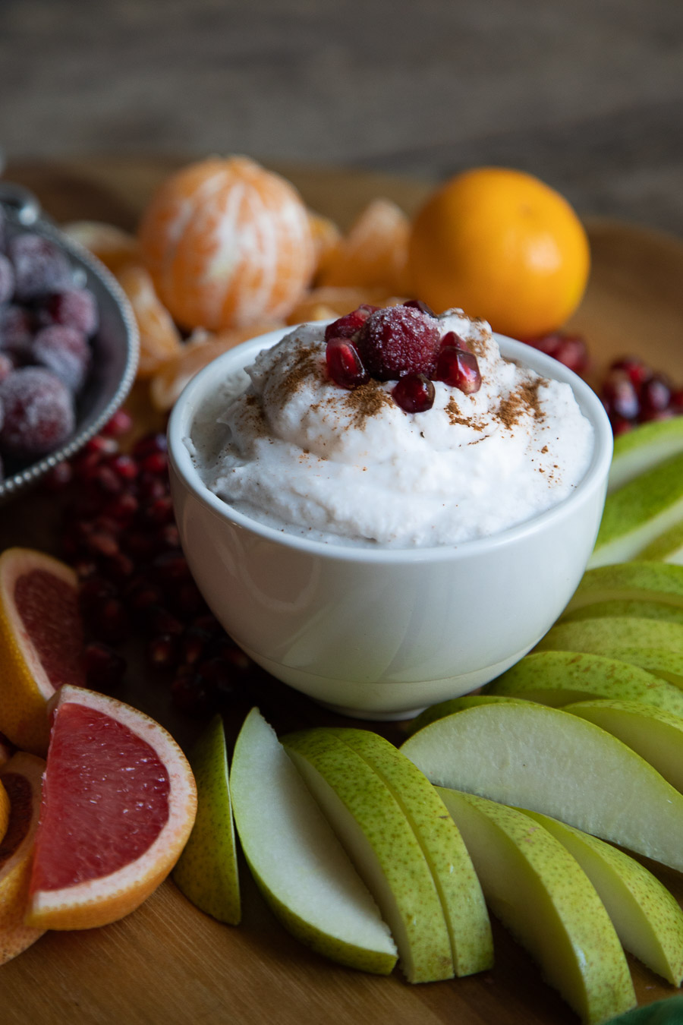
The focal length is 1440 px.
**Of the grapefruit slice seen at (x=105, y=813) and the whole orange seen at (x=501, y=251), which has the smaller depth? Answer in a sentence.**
Weighing the grapefruit slice seen at (x=105, y=813) against the whole orange seen at (x=501, y=251) for camera distance, the nearer is the grapefruit slice.

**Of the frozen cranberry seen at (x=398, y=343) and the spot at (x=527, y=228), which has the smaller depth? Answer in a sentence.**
Weighing the frozen cranberry seen at (x=398, y=343) against the spot at (x=527, y=228) for camera distance, the nearer is the frozen cranberry seen at (x=398, y=343).

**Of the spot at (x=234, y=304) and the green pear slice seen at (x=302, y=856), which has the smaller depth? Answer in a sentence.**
Weighing the spot at (x=234, y=304) against the green pear slice seen at (x=302, y=856) for camera distance, the nearer is the green pear slice seen at (x=302, y=856).

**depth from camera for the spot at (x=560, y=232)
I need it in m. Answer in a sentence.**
From the viewpoint of this photo, the spot at (x=560, y=232) is 0.51 meters away.

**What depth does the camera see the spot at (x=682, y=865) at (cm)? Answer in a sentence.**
The spot at (x=682, y=865) sits 33 centimeters from the camera.

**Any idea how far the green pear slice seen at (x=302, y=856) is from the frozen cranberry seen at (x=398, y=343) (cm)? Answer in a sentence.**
The estimated distance from the frozen cranberry seen at (x=398, y=343) to the green pear slice seen at (x=302, y=856) is 12 centimeters.

